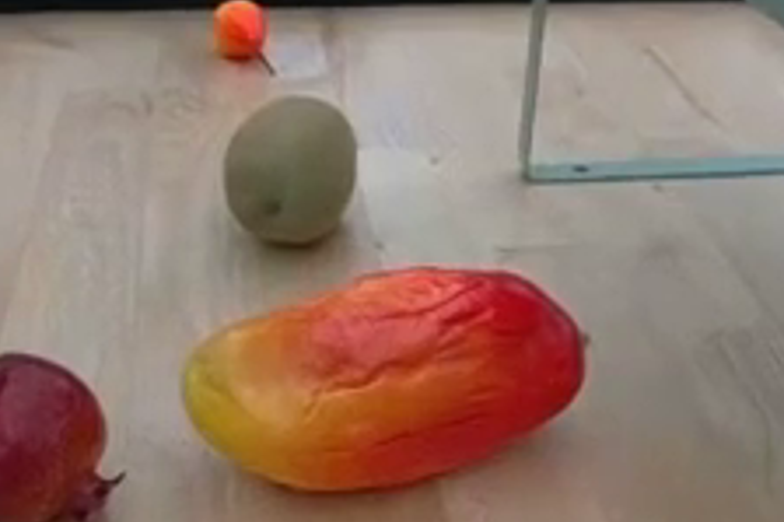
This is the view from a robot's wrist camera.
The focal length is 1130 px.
- How broad is the fruit at (x=379, y=383)?
- Approx. 6.1 cm.
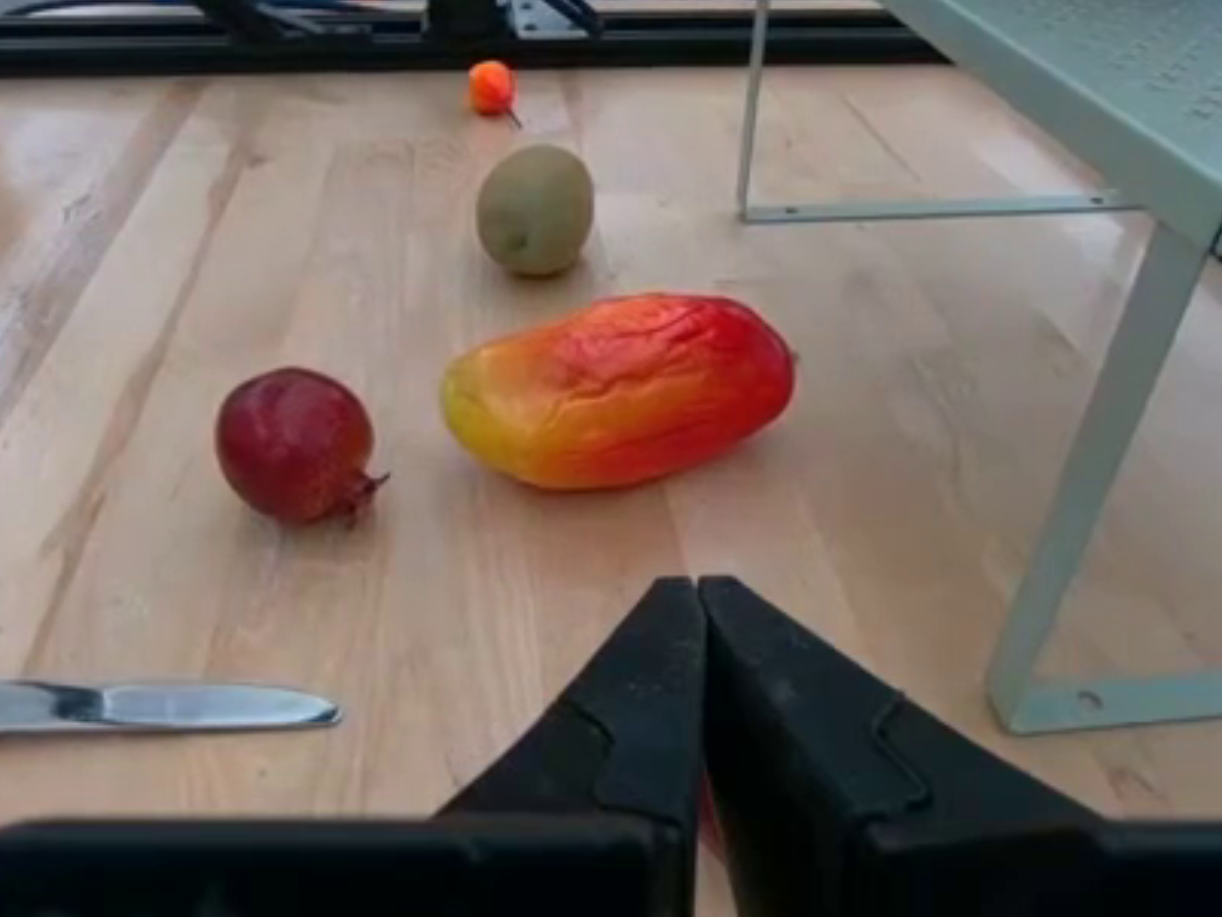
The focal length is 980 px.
- How broad is the red fruit at (x=297, y=431)?
- Approx. 4.6 cm.
